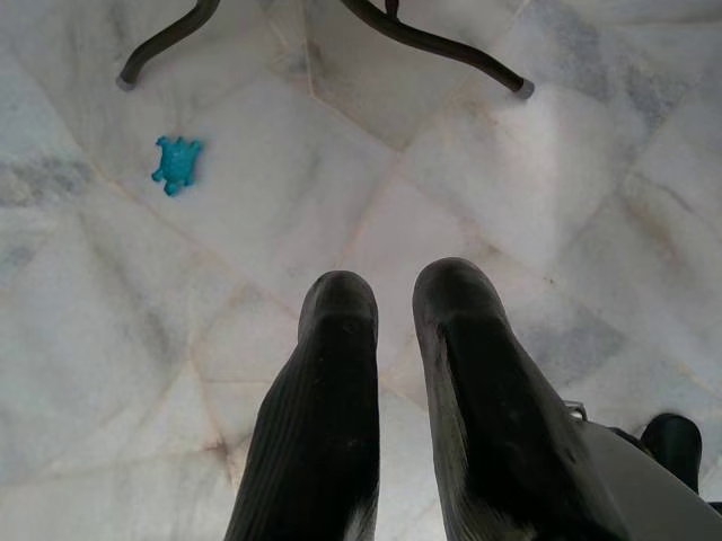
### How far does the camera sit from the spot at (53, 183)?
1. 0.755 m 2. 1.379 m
1.

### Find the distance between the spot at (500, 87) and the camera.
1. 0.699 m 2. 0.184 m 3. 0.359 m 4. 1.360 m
1.

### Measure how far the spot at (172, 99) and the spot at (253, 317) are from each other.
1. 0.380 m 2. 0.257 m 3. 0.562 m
1.

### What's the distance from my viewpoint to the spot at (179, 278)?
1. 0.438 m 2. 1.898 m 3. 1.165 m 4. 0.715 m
4.

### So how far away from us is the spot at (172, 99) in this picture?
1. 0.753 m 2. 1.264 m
1.

